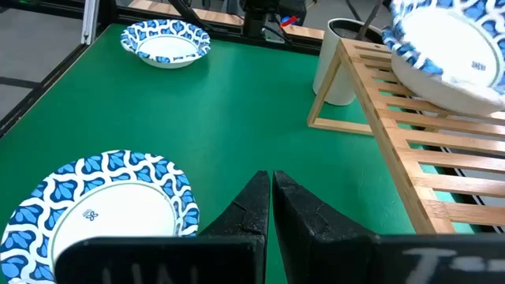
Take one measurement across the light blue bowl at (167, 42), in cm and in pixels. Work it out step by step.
Physical size ≈ 17.9 cm
Opposite edges: (121, 44), (209, 44)
Size in pixels = 209 − 121 = 88 px
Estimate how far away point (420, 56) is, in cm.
25.4
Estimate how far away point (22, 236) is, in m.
0.243
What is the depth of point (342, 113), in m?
0.528
